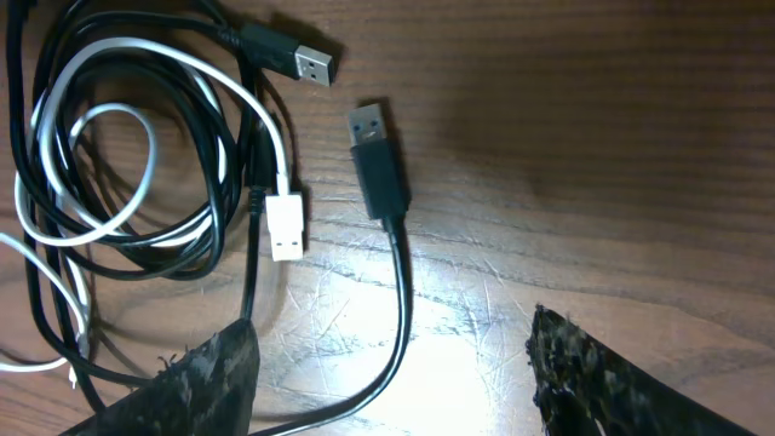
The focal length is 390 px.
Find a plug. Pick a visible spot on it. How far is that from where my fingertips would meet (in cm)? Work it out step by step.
Where the fingertips would meet: pixel (383, 360), depth ≈ 9.5 cm
Plug: pixel (283, 205), depth ≈ 15.0 cm
Forward = object depth - fingertip depth = 15.0 - 9.5 = 5.5 cm
Right of the fingertips ≈ -3.8 cm
Down from the fingertips ≈ -3.9 cm
Distance = sqrt(forward^2 + right^2 + down^2) = sqrt(5.5^2 + (-3.8)^2 + (-3.9)^2) = 7.7 cm
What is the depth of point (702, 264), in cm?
12.6
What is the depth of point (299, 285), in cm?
16.2
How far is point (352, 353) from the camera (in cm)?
16.3
